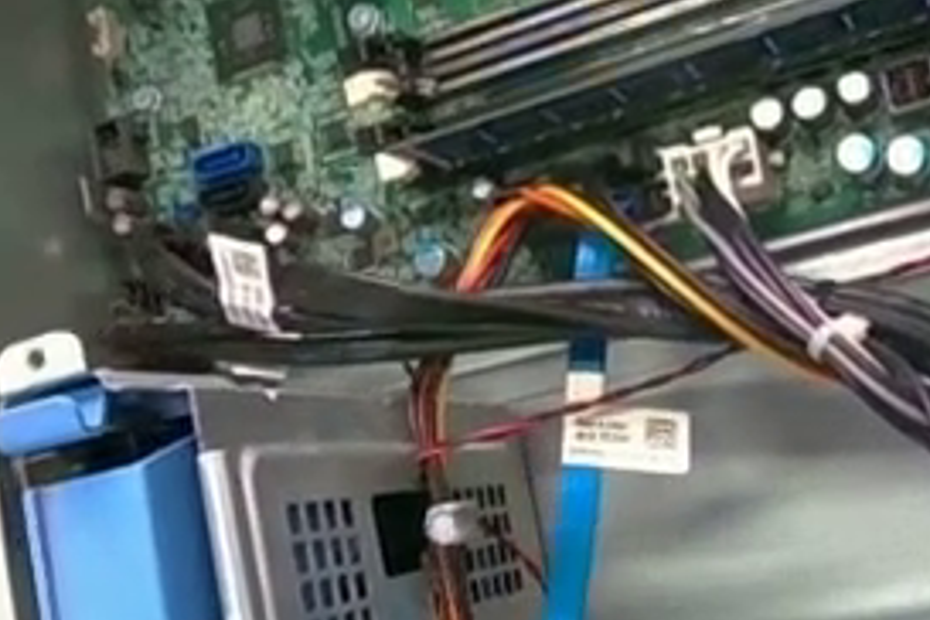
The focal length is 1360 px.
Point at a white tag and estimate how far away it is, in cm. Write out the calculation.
Position in the image: (621, 441)
Edges: (563, 442), (689, 442)
Span in the image = 689 - 563 = 126 px
Physical span ~ 2.5 cm
Depth = focal length * physical span / span in the image = 1360 * 2.5 / 126 = 27.0 cm
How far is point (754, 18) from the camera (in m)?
0.29
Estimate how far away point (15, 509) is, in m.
0.22
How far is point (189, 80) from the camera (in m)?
0.36
